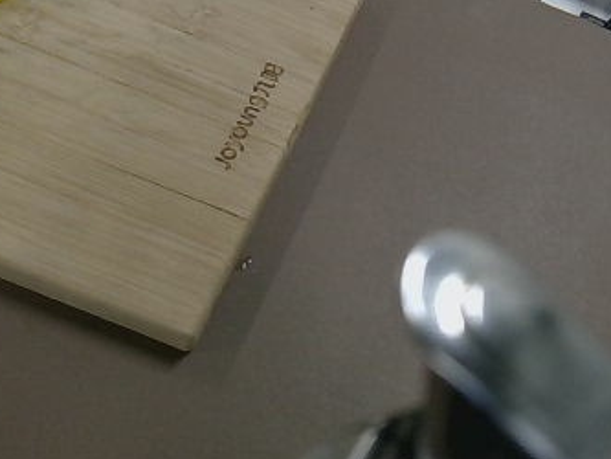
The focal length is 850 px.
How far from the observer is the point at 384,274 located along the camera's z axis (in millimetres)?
407

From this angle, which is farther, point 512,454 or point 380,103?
point 380,103

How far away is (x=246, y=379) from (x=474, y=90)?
0.694ft

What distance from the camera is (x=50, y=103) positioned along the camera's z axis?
1.337 ft

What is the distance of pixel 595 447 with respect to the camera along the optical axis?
205 millimetres

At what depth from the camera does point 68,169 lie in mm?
391

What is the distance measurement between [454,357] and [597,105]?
31.6cm

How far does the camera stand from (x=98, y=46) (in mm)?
428

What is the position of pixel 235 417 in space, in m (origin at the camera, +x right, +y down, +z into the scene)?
(-0.029, 0.080, 0.363)

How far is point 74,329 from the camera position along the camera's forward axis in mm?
372

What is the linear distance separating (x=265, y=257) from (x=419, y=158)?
0.336 ft

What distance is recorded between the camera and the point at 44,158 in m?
0.392

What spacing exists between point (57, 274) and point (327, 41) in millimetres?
186

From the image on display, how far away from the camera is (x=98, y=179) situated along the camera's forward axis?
0.391 m

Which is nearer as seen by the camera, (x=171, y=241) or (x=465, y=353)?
(x=465, y=353)

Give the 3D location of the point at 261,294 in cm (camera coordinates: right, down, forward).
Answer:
(-2.0, 3.0, 39.2)

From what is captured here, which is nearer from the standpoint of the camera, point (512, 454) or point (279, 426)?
point (512, 454)

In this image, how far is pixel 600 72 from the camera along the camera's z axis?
0.492 meters

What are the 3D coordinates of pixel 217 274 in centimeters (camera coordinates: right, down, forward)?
(-3.9, 2.0, 37.6)

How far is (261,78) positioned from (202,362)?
0.149 metres

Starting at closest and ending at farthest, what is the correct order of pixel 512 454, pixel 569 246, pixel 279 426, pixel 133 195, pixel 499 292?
1. pixel 512 454
2. pixel 499 292
3. pixel 279 426
4. pixel 133 195
5. pixel 569 246

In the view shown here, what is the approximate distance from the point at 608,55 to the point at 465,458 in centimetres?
36.5

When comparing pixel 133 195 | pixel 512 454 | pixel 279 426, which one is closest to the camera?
pixel 512 454
